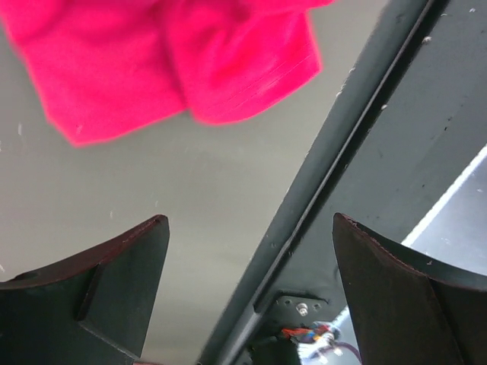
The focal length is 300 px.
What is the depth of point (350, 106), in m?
0.244
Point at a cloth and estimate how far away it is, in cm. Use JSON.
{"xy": [116, 66], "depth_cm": 18.1}
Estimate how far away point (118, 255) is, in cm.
9.3
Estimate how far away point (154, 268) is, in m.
0.127
